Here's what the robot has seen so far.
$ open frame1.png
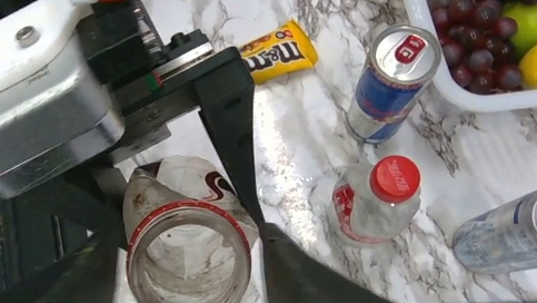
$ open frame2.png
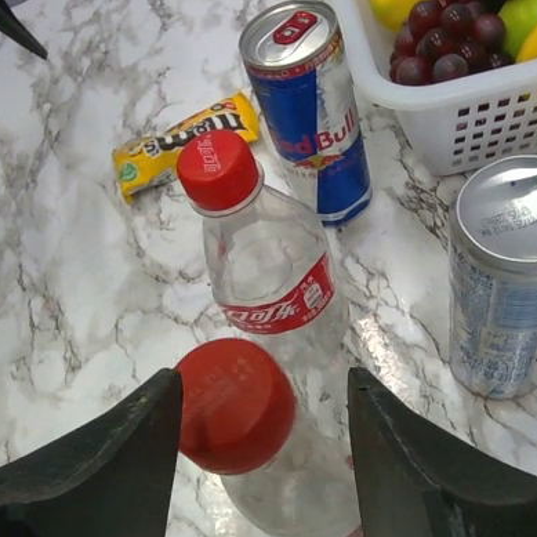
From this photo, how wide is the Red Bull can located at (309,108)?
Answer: roughly 5.0 cm
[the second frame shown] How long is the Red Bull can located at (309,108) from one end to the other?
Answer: roughly 13.5 cm
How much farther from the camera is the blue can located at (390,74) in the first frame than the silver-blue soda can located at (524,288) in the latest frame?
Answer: 13.9 cm
